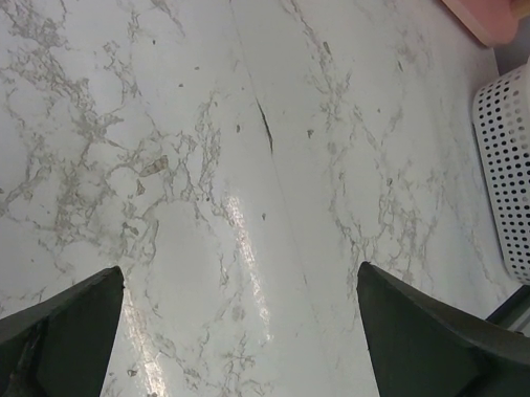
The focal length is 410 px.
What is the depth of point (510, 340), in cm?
8.5
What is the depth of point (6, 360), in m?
0.08
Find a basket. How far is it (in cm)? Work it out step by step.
Position in the image: (503, 112)
Endpoints: (522, 66), (522, 282)
Size in the image = 282 − 66 = 216 px
Actual size ≈ 30.3 cm
Depth = focal length × actual size ÷ size in the image = 410 × 30.3 ÷ 216 = 57.5 cm
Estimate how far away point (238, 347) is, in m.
0.33
